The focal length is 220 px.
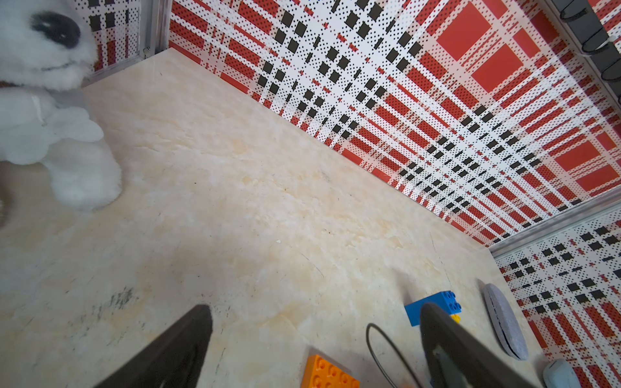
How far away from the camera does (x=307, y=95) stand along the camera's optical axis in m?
0.537

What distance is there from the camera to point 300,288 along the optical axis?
30.3cm

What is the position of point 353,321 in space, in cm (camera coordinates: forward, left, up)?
(31.8, -5.8, -17.7)

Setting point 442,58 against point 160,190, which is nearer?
point 160,190

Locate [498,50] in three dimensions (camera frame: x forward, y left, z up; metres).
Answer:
(0.442, -0.376, 0.268)

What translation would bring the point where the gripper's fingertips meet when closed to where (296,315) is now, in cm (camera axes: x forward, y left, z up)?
(18.4, 2.2, -9.8)

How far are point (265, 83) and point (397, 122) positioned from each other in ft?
1.126

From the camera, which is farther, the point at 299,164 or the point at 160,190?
the point at 299,164

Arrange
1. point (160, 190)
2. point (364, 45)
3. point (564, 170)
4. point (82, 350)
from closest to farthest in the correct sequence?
point (82, 350), point (160, 190), point (364, 45), point (564, 170)

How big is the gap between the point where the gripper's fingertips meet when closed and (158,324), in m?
0.193

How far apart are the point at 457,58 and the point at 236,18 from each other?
0.461 meters

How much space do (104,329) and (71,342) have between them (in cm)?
1.9

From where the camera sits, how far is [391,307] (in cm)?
37.5

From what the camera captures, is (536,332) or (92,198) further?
(536,332)

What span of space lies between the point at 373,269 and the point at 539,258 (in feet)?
2.399

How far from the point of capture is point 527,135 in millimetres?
559

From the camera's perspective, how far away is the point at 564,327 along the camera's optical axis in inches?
24.50

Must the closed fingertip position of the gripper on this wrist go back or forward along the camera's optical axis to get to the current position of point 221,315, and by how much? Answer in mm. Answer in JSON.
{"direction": "forward", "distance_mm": 140}

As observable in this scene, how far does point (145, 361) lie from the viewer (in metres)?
0.063

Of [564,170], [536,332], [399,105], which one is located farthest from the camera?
[536,332]

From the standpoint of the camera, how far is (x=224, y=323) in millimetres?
232

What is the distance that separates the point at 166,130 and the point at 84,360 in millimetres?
269

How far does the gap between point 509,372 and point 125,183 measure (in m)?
0.343

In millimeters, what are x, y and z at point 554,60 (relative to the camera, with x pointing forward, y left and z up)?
(445, -493, 250)

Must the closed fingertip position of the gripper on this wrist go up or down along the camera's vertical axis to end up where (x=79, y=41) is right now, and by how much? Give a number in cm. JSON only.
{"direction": "up", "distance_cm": 14.1}

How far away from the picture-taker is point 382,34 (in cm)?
44.0

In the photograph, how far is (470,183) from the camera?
67.8 cm
